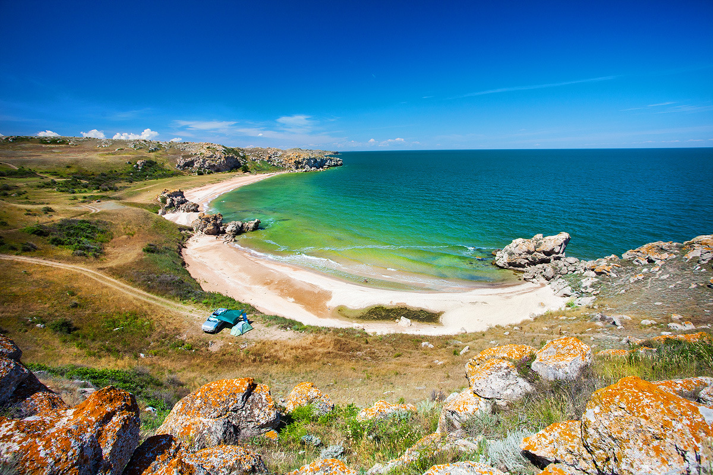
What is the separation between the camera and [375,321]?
78.9ft

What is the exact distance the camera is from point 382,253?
131 feet

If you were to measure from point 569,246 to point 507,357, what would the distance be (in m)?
40.3

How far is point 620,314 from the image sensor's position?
17531 millimetres

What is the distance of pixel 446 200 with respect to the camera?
2798 inches

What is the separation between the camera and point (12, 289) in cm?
1834

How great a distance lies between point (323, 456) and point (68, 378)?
12.1 metres

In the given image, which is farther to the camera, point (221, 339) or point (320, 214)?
point (320, 214)

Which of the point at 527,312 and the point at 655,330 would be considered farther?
the point at 527,312

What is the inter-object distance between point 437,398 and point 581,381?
5.11 meters

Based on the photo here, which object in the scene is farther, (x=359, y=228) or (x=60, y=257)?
(x=359, y=228)

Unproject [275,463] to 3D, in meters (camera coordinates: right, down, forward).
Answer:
(-1.84, 5.12, 5.97)

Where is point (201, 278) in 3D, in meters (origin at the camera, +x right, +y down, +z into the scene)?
(-17.78, 4.74, 30.28)

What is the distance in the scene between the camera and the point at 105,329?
17.4 meters

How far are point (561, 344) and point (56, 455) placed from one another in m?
10.2

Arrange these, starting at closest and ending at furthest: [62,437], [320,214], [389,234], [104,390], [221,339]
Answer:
1. [62,437]
2. [104,390]
3. [221,339]
4. [389,234]
5. [320,214]

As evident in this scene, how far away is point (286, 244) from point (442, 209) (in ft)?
123

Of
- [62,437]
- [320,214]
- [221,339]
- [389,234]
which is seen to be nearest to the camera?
[62,437]

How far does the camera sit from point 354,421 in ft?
24.5

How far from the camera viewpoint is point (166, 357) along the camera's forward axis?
16.1 meters

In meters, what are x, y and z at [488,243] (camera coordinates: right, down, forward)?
(21.25, 0.91, 42.38)

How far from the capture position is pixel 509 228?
47062mm

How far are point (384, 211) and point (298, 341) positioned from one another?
1897 inches
